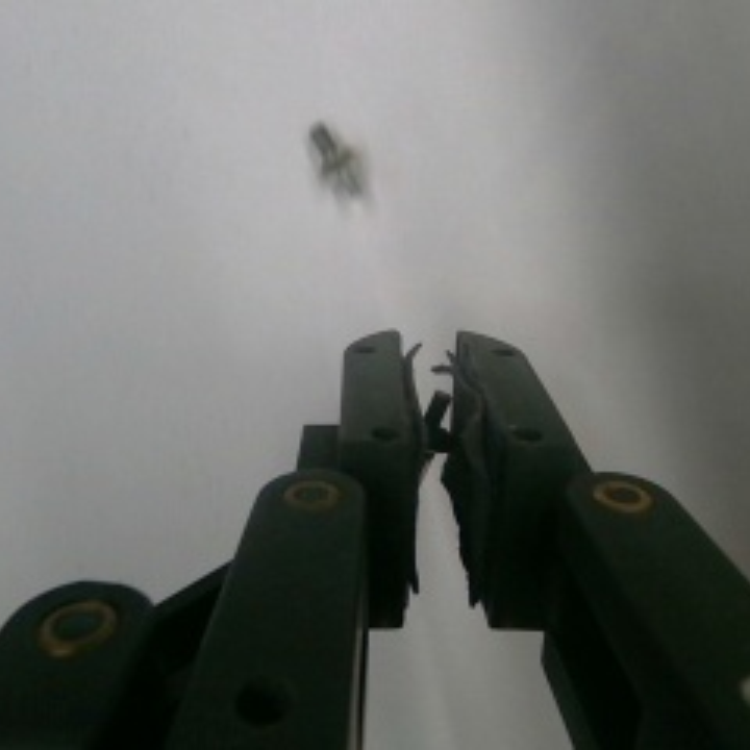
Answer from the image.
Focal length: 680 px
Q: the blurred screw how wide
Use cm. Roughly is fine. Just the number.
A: 1
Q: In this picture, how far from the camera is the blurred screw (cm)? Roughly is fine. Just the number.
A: 14
